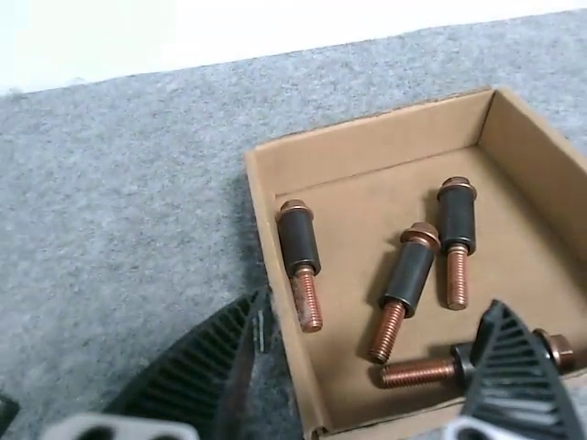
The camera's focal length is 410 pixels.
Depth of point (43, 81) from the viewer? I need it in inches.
15.5
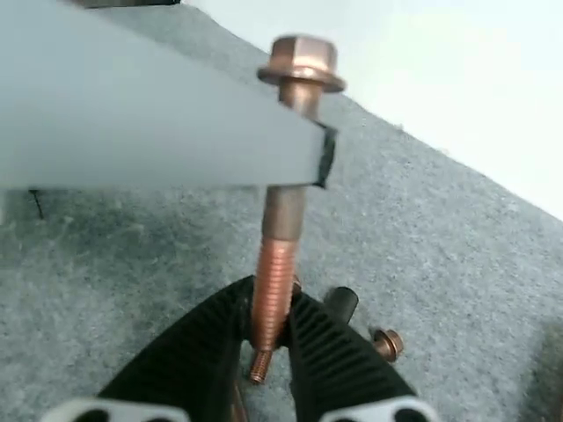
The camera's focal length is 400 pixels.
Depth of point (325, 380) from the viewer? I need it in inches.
3.4
